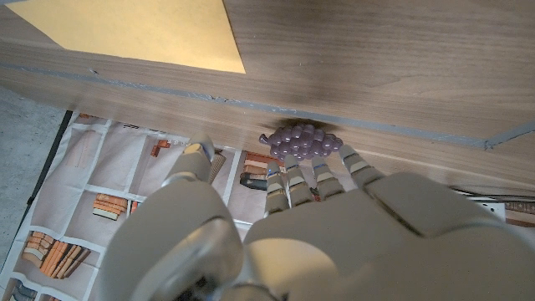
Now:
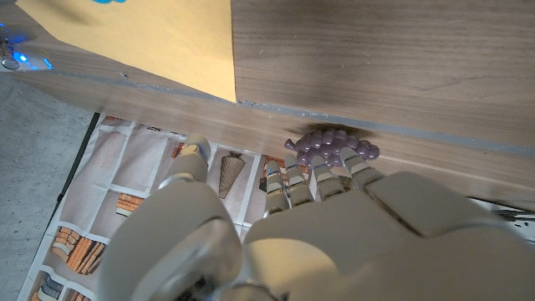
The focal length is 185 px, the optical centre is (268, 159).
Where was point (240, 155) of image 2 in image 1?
[220, 151]
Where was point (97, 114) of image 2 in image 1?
[69, 112]
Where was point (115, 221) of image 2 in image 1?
[93, 223]
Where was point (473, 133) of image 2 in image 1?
[419, 125]
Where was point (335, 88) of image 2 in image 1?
[298, 84]
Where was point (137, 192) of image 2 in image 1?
[116, 192]
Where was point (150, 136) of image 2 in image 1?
[127, 134]
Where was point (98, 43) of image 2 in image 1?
[63, 38]
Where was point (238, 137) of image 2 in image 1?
[217, 133]
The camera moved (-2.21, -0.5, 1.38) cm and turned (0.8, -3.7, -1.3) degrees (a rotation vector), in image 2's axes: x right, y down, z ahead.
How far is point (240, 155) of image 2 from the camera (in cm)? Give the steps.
Same point in image 1: (220, 151)
Lens distortion: small
Without the rotation = (220, 151) rotated by (-0.8, 3.7, 1.3) degrees = (233, 153)
Shift in x = 233 - 240 = -7 px, too small to triangulate
Depth by eye ~ 54.3 cm
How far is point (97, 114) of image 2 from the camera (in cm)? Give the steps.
Same point in image 1: (69, 112)
Lens distortion: small
Without the rotation = (69, 112) rotated by (-0.8, 3.7, 1.3) degrees = (95, 114)
Shift in x = 95 - 97 = -2 px, too small to triangulate
Depth by eye ~ 76.4 cm
